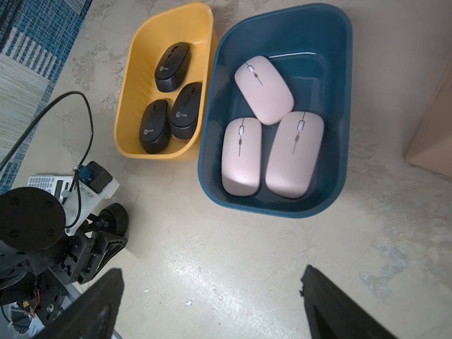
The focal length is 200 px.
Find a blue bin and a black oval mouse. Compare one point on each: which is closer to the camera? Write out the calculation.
Blue bin: pixel (303, 37), depth: about 27.6 cm
Black oval mouse: pixel (171, 69), depth: about 35.3 cm
Compare the depths: 27.6 < 35.3
Closer: blue bin
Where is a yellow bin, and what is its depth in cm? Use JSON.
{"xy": [185, 23], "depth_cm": 34.8}
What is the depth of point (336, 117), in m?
0.23
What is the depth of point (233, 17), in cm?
36.4
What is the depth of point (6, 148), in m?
0.56
